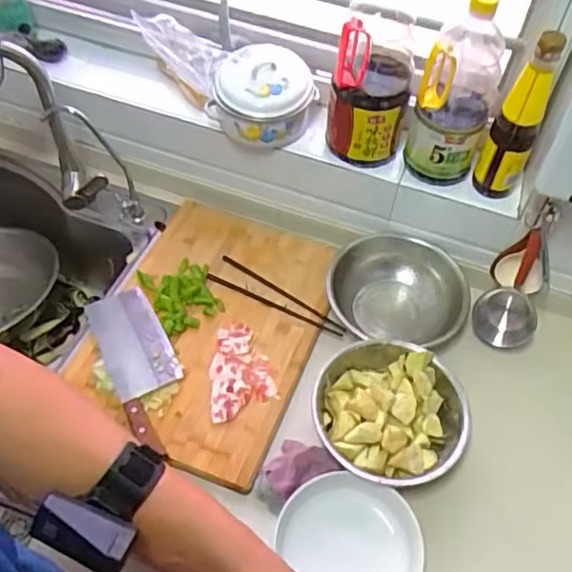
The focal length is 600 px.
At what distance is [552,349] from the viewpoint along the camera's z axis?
3.368 feet

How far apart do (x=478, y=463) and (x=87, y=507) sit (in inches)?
32.50

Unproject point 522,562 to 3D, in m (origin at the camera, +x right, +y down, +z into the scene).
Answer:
(0.409, 0.478, 1.022)

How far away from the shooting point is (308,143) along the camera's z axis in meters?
1.041

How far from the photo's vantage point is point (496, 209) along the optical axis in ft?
3.023

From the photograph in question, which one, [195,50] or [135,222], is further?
[135,222]

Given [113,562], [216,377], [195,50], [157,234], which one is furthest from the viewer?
[157,234]

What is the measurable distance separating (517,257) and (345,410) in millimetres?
379

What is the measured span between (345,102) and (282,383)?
430 millimetres

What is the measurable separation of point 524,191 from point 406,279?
242mm

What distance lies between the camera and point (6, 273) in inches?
51.41

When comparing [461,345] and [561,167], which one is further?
[461,345]

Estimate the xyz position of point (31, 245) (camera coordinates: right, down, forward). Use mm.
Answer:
(-544, -88, 1306)

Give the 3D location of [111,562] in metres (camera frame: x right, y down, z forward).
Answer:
(-0.119, 0.188, 0.416)

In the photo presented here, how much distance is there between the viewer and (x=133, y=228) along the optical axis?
1.130 metres

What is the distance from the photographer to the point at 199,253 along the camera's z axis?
1079 millimetres

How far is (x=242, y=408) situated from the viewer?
2.878 feet

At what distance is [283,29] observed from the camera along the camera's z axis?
42.15 inches

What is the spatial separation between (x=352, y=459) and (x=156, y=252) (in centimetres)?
52.0

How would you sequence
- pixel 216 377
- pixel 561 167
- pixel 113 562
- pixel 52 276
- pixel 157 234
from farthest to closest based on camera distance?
pixel 52 276, pixel 157 234, pixel 216 377, pixel 561 167, pixel 113 562

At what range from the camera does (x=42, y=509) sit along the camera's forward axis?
42.2cm

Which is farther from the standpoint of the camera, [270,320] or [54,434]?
[270,320]

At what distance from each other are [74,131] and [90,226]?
18.1cm
